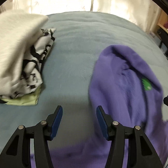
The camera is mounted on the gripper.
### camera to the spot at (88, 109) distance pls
Maybe 17 centimeters.

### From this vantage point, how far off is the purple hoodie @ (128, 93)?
Looks like 18 centimeters.

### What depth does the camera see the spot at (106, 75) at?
About 17 centimeters from the camera.

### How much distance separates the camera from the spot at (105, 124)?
That's 7 centimeters.

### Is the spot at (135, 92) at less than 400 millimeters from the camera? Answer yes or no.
Yes

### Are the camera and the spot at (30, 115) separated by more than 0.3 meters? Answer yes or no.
No

